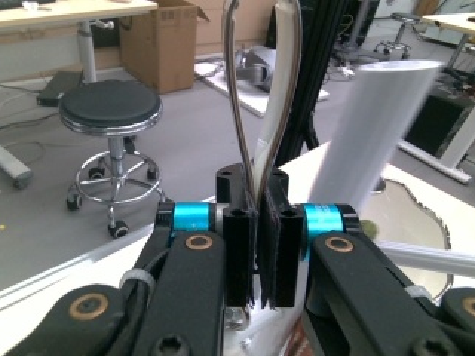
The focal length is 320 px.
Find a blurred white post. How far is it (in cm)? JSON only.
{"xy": [379, 126], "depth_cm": 9.4}
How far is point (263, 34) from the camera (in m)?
2.974
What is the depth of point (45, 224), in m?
1.162
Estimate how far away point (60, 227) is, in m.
1.157
